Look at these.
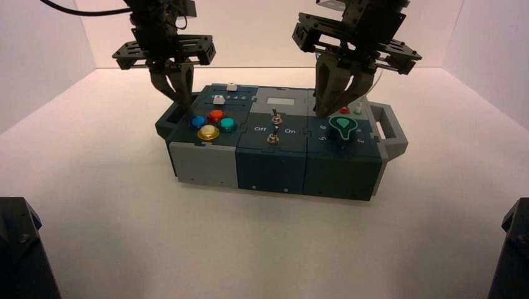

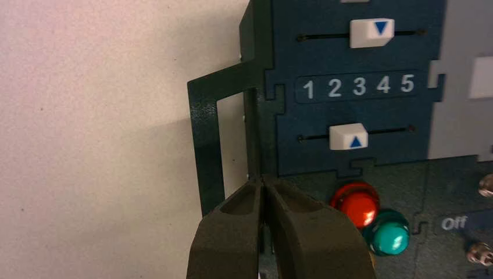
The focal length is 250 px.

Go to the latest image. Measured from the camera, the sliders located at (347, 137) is 5.3 in away.
